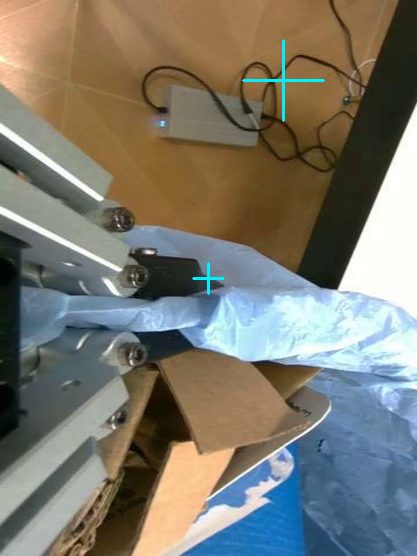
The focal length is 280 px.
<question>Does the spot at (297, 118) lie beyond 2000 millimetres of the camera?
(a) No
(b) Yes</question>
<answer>(a) No</answer>
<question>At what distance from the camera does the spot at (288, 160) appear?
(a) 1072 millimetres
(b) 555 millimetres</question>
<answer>(a) 1072 millimetres</answer>
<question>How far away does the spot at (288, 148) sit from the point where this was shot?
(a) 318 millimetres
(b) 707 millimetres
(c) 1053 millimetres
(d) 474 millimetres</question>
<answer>(c) 1053 millimetres</answer>
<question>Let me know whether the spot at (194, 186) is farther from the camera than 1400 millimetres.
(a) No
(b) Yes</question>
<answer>(a) No</answer>
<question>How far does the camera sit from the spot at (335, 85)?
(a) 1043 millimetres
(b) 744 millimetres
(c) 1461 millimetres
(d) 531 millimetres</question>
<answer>(a) 1043 millimetres</answer>
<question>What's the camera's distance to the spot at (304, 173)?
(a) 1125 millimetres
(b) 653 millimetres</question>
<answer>(a) 1125 millimetres</answer>
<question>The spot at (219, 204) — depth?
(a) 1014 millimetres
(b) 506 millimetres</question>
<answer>(a) 1014 millimetres</answer>
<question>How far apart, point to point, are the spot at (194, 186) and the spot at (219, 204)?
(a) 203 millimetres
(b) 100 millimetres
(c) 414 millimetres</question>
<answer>(b) 100 millimetres</answer>
